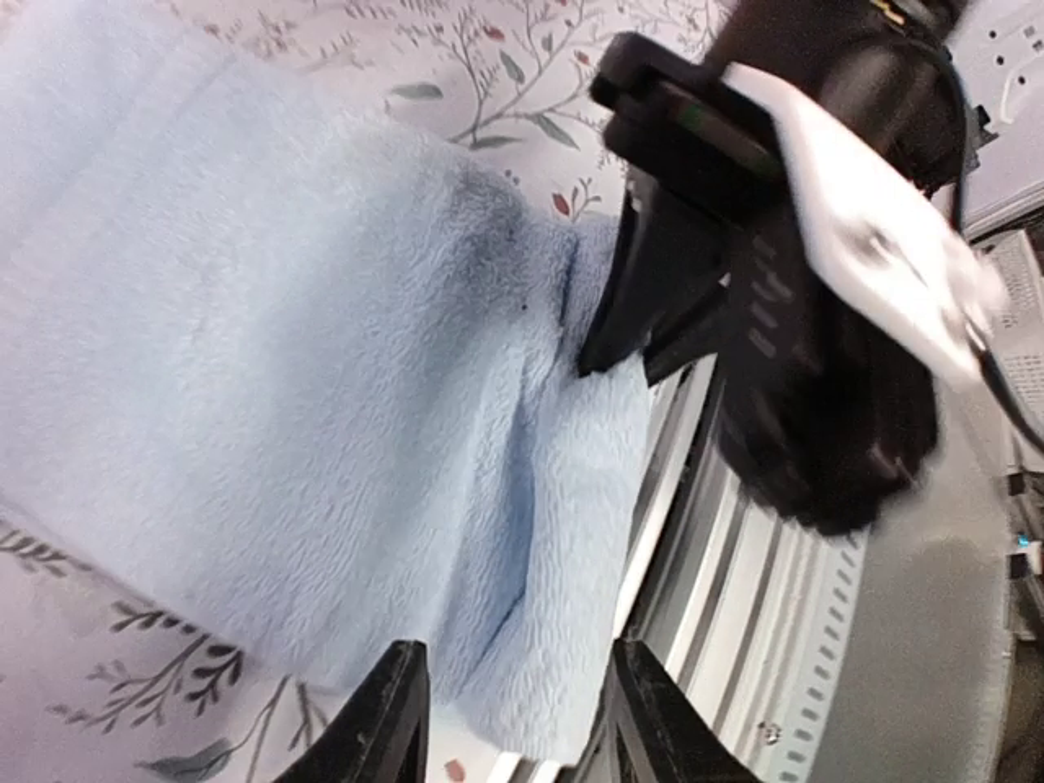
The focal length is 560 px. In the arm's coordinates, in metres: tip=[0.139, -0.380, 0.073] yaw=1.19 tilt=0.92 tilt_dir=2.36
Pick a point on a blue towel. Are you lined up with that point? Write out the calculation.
Blue towel: pixel (296, 403)
Where the gripper would land, going straight down: (415, 636)
Gap right in the image ≈ -0.041 m
Gap up in the image ≈ 0.061 m
Image right, in the arm's axes = (cos(yaw), sin(yaw)) = (cos(1.19), sin(1.19)) = (0.372, 0.928)
Image up, in the arm's axes = (-sin(yaw), cos(yaw)) = (-0.928, 0.372)
Move = gap right × image right + gap up × image up = -0.041 × (0.372, 0.928) + 0.061 × (-0.928, 0.372) = (-0.072, -0.015) m
Goal = tip + move = (0.139, -0.380) + (-0.072, -0.015) = (0.067, -0.395) m
Distance to move = √((-0.072)² + (-0.015)²) = 0.074 m
Lined up (within 0.02 m)? 0.074 ≥ 0.02, so no
